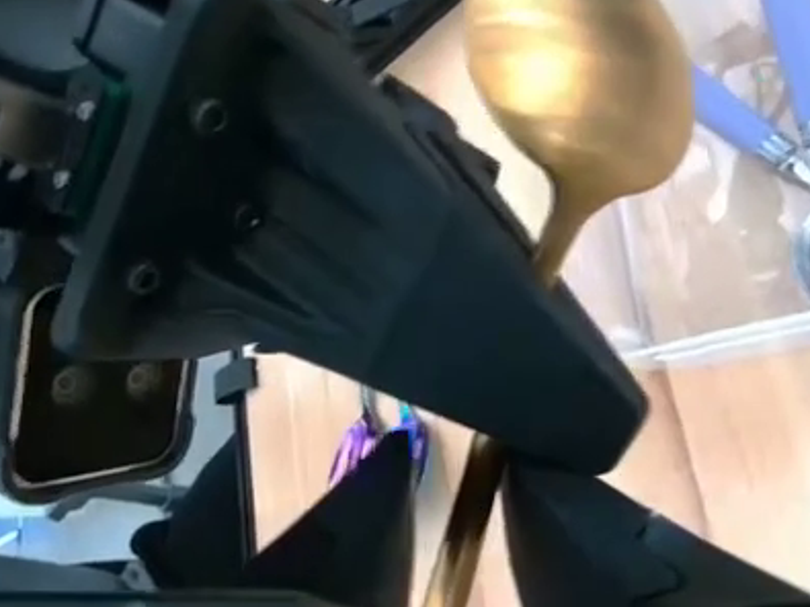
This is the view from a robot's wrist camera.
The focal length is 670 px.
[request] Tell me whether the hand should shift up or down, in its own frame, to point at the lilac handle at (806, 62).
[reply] up
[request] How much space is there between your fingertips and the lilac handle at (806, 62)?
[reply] 26.4 cm
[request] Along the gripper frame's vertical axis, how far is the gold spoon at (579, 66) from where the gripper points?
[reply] up by 5.9 cm
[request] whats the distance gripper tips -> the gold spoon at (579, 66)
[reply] 6.1 cm
